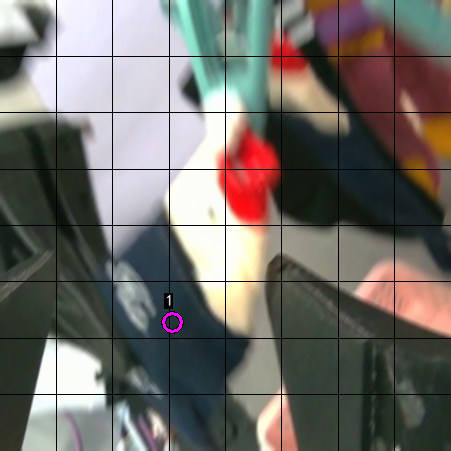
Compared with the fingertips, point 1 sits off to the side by 0.5 centimetres right.
